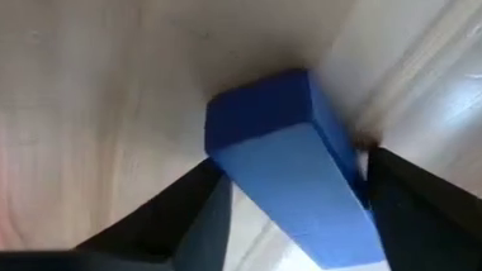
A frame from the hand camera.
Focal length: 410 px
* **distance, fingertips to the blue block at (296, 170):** 1.7 centimetres
